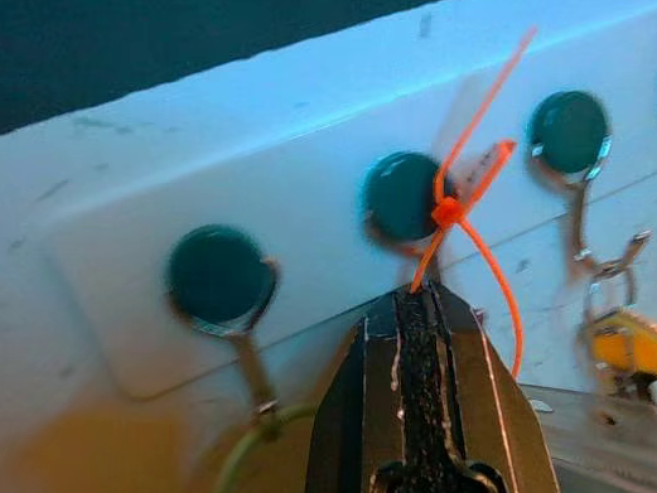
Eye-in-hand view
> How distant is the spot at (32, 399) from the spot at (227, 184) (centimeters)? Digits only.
5.5
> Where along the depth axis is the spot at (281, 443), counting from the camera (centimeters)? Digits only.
11.2
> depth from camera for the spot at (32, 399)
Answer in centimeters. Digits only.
10.1
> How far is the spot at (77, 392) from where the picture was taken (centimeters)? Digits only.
10.2
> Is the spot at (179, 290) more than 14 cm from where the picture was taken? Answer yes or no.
No.
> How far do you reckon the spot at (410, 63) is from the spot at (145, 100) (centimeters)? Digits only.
5.4
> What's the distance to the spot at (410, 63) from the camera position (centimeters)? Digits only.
10.9
